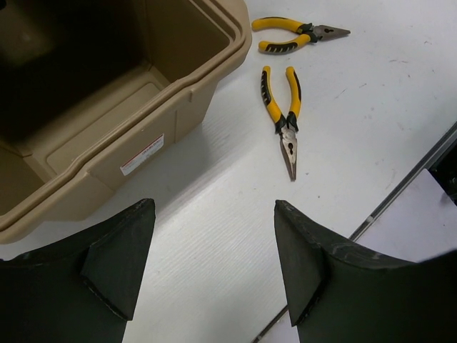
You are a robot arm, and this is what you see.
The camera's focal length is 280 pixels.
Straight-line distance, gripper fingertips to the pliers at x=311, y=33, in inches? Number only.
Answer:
15.2
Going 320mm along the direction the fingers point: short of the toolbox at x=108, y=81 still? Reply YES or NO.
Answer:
NO
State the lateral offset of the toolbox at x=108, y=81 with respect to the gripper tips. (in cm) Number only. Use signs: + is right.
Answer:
-14.5
